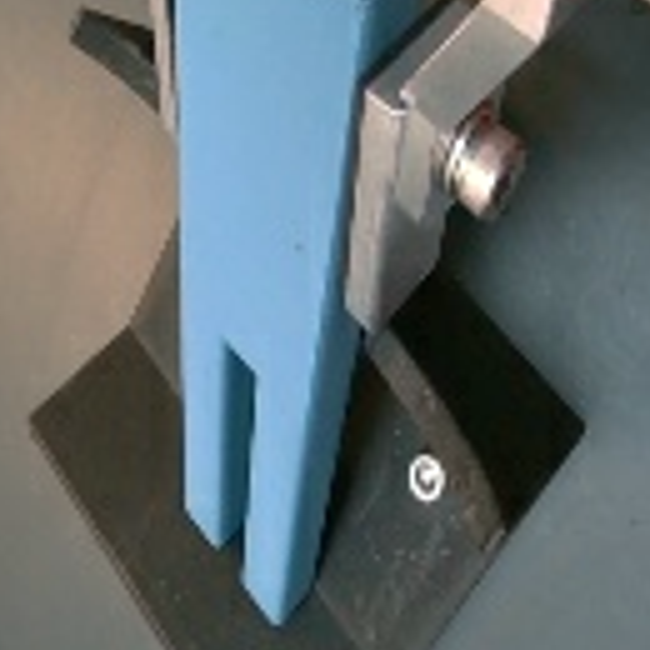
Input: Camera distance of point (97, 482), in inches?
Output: Approximately 9.1 in.
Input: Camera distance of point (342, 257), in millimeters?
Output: It's 134 mm away.
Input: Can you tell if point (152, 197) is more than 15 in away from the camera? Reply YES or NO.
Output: NO
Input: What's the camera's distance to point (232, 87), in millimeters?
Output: Around 131 mm.
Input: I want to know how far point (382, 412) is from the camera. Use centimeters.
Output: Somewhere near 21.4 cm.
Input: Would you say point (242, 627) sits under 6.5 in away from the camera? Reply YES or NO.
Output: NO
